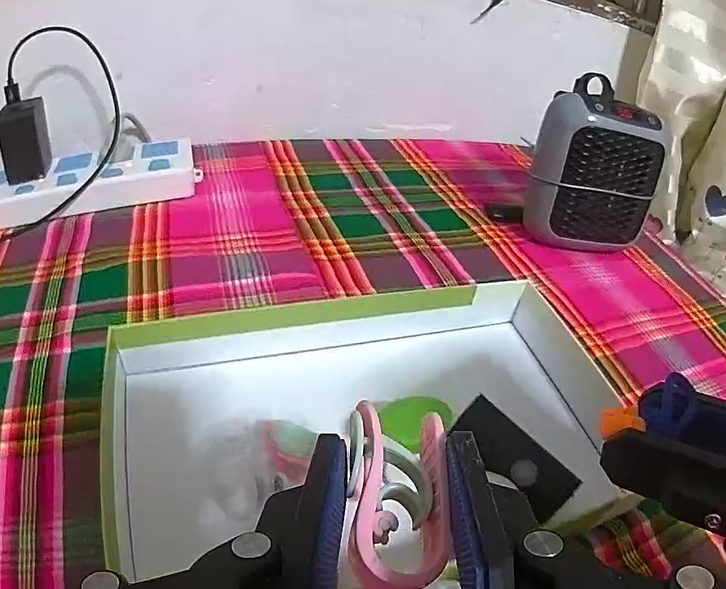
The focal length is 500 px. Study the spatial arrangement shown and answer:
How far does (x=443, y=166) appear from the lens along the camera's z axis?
51.7 cm

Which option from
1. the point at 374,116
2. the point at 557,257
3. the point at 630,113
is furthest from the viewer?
the point at 374,116

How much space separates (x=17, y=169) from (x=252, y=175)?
21.8 centimetres

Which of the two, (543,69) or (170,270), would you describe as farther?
(543,69)

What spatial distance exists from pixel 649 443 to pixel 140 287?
0.973 ft

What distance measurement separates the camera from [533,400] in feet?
0.88

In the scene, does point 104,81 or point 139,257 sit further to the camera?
point 104,81

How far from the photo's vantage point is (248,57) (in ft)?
1.51

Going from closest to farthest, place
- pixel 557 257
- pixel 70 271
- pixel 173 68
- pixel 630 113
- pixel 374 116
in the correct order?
pixel 70 271 → pixel 630 113 → pixel 557 257 → pixel 173 68 → pixel 374 116

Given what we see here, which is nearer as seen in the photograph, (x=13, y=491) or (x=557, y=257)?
(x=13, y=491)

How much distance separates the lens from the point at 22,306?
0.28m

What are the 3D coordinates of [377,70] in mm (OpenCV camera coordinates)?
(13, -245, 509)

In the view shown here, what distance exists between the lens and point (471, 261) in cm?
37.6

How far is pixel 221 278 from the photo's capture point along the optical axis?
0.32m

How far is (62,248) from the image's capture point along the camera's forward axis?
334mm

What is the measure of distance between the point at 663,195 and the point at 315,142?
1.724 ft

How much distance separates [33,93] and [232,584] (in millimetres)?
515

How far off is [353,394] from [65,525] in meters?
0.16

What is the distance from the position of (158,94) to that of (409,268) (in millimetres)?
317

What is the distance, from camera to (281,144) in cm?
51.0

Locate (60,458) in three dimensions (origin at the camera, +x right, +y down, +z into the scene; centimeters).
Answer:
(-14.9, 7.7, 20.4)

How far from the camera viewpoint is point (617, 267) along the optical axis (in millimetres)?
404

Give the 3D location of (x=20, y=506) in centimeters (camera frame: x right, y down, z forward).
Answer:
(-16.2, 9.5, 17.9)
